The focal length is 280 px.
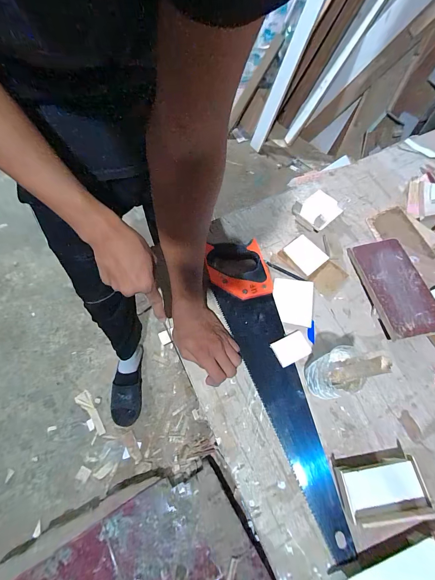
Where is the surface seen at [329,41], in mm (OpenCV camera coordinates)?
(582, -1286, 1430)

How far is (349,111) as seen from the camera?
4.902 ft

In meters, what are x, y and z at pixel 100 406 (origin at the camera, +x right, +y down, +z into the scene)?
(-0.450, 0.450, 1.068)

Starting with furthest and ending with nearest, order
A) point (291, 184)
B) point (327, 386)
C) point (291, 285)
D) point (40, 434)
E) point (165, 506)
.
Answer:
point (40, 434) → point (165, 506) → point (291, 184) → point (291, 285) → point (327, 386)

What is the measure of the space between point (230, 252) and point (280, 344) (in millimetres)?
206

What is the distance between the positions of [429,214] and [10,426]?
145.4 centimetres

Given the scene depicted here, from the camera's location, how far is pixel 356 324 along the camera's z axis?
507 millimetres

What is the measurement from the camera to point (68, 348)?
1.18 meters

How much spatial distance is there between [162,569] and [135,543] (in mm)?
104

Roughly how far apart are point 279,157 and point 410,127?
0.68 meters

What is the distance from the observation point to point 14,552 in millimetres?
829

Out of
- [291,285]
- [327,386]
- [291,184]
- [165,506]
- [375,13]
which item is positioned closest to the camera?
[327,386]

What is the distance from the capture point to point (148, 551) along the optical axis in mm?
807

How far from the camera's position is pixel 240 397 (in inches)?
17.98

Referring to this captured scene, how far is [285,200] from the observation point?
2.064ft

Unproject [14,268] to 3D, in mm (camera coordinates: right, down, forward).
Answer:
(-978, -102, 1331)

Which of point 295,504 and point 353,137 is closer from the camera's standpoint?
point 295,504

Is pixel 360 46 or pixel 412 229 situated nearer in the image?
pixel 412 229

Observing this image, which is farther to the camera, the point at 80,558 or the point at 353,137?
the point at 353,137

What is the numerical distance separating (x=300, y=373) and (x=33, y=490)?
3.466ft

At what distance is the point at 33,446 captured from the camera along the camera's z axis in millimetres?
1003

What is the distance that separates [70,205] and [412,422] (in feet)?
1.93

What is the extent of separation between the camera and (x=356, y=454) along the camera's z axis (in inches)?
16.45
